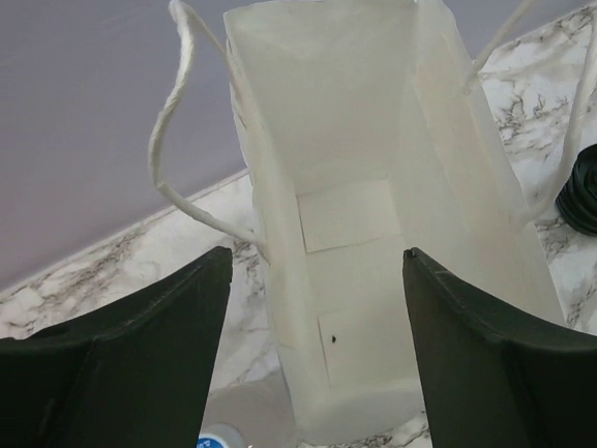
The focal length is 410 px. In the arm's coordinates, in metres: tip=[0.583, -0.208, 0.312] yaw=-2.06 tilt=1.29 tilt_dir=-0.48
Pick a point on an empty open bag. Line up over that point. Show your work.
Empty open bag: pixel (352, 262)
Spot straight below the gripper: (336, 337)
Error right in the picture ~ 0.017 m
Error up in the picture ~ 0.078 m
Picture right, in the arm's axes = (cos(yaw), sin(yaw)) = (cos(-2.06), sin(-2.06)) = (-0.470, -0.883)
Picture up, in the arm's axes = (-sin(yaw), cos(yaw)) = (0.883, -0.470)
Move = error right * picture right + error up * picture up = 0.017 * (-0.470, -0.883) + 0.078 * (0.883, -0.470) = (0.061, -0.052) m
Goal = tip + move = (0.583, -0.208) + (0.061, -0.052) = (0.644, -0.260) m
Distance to move = sqrt(0.061**2 + (-0.052)**2) = 0.080 m
Lined up before the move (within 0.02 m)? 0.080 >= 0.02, so no
